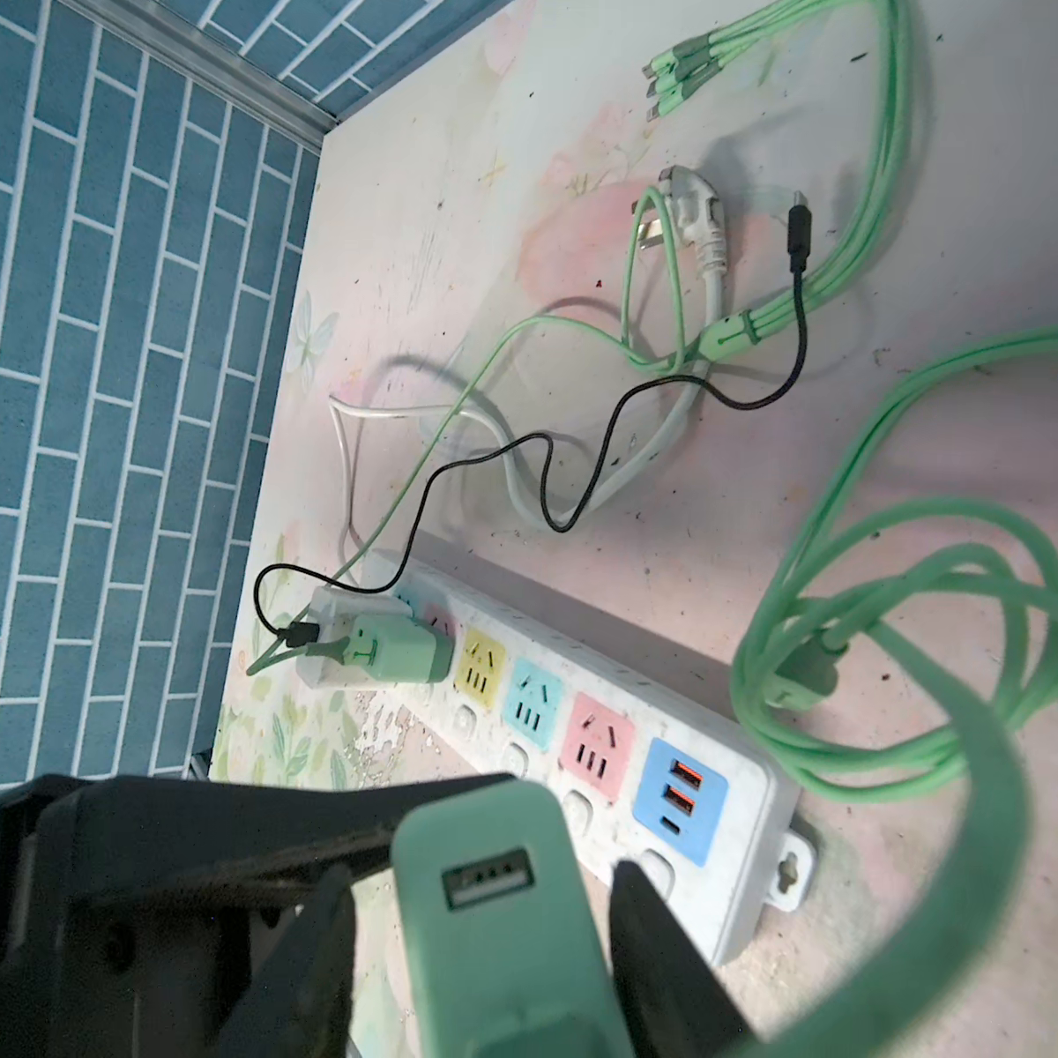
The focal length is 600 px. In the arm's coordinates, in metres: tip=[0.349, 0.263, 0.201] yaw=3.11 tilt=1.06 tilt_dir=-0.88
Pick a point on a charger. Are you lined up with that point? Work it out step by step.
Charger: at (491, 915)
Where the gripper would land if lowered straight down: (853, 796)
Gap right in the picture ~ 0.017 m (as if seen from straight overhead; perspective puts the point's pixel left of the landing spot)
Gap up in the picture ~ 0.003 m
Picture right, in the arm's axes = (cos(yaw), sin(yaw)) = (cos(3.11), sin(3.11)) = (-1.000, 0.032)
Picture up, in the arm's axes = (-sin(yaw), cos(yaw)) = (-0.032, -1.000)
Move = gap right * picture right + gap up * picture up = 0.017 * (-1.000, 0.032) + 0.003 * (-0.032, -1.000) = (-0.017, -0.002) m
Target = tip + move = (0.349, 0.263) + (-0.017, -0.002) = (0.332, 0.261) m
Distance to move = sqrt((-0.017)**2 + (-0.002)**2) = 0.017 m
Lined up (within 0.02 m)? 0.017 < 0.02, so yes
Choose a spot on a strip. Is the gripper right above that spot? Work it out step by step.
Strip: at (747, 880)
Where the gripper would land if lowered straight down: (853, 796)
Gap right in the picture ~ -0.033 m
Gap up in the picture ~ -0.028 m
Picture right, in the arm's axes = (cos(yaw), sin(yaw)) = (cos(3.11), sin(3.11)) = (-1.000, 0.032)
Picture up, in the arm's axes = (-sin(yaw), cos(yaw)) = (-0.032, -1.000)
Move = gap right * picture right + gap up * picture up = -0.033 * (-1.000, 0.032) + (-0.028) * (-0.032, -1.000) = (0.034, 0.027) m
Target = tip + move = (0.349, 0.263) + (0.034, 0.027) = (0.383, 0.290) m
Distance to move = sqrt(0.034**2 + 0.027**2) = 0.043 m
Lined up (within 0.02 m)? 0.043 >= 0.02, so no
